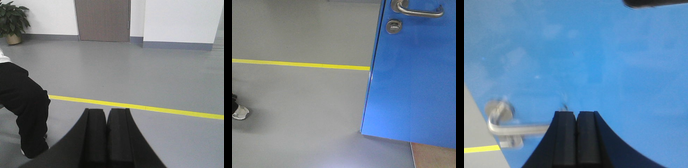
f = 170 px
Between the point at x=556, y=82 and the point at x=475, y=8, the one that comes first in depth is the point at x=475, y=8.
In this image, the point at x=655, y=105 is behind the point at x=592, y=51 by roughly 2 inches.
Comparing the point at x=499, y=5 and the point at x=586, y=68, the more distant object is the point at x=586, y=68.
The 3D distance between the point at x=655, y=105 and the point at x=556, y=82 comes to 8 inches.
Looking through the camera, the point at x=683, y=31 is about 10 inches away.
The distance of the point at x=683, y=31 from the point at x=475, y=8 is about 12 inches.
